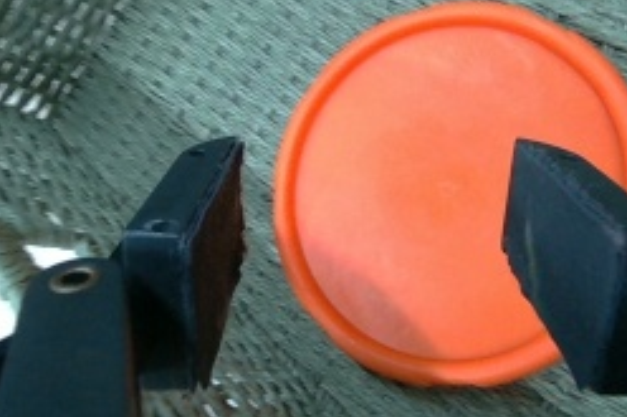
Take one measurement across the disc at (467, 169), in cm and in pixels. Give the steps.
True size ≈ 14.8 cm
Opposite edges: (350, 354), (559, 26)
Size in the image = √((559 − 350)² + (354 − 26)²) = 389 px
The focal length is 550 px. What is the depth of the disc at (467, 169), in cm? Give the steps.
Depth = focal length × true size / size in the image = 550 × 14.8 / 389 = 20.9 cm
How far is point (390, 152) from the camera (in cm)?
22.8
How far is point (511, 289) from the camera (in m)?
0.198
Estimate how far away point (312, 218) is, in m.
0.236
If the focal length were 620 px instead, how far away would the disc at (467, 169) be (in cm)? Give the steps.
Depth = focal length × true size / size in the image = 620 × 14.8 / 389 = 23.6 cm
